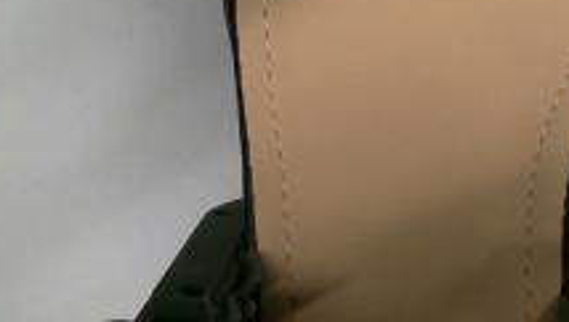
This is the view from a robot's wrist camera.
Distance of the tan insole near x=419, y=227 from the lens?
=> Somewhere near 7.9 cm.
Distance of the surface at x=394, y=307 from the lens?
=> Somewhere near 7.9 cm.
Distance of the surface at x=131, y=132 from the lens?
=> Somewhere near 14.2 cm.
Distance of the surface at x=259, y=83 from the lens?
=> Somewhere near 8.4 cm.
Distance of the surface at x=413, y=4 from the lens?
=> Somewhere near 7.9 cm.
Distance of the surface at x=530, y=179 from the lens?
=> Somewhere near 7.6 cm.
